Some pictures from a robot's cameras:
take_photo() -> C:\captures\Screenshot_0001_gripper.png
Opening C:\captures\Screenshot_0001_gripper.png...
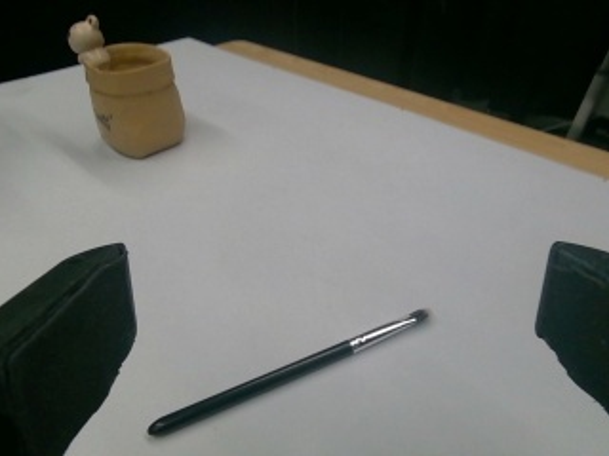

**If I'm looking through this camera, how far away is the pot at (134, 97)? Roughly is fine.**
about 13 in

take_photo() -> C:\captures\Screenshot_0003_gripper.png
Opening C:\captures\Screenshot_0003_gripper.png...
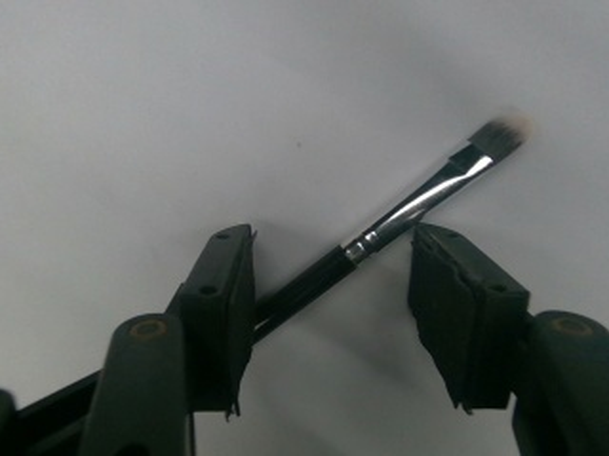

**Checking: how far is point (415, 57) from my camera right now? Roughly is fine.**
about 4 in

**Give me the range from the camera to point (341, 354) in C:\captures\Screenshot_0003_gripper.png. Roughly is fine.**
about 4 in

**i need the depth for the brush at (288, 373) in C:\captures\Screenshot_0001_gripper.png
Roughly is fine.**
about 8 in

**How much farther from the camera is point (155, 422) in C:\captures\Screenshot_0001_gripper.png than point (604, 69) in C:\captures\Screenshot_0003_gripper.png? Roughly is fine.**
3 in

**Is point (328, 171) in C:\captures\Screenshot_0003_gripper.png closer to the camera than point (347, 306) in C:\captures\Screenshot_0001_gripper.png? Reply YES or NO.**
YES

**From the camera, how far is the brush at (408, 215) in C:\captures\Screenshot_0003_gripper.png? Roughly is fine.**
about 4 in

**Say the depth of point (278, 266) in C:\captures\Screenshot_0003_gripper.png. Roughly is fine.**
about 4 in

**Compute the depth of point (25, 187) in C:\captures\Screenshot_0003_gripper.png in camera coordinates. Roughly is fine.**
about 4 in

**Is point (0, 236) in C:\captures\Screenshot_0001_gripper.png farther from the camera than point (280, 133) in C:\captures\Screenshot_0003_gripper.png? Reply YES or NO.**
YES

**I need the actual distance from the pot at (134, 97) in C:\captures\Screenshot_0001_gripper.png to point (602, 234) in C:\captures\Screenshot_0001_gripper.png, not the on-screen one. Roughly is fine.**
about 14 in

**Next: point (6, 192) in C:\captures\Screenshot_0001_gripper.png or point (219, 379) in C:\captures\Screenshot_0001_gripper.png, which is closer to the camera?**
point (219, 379) in C:\captures\Screenshot_0001_gripper.png

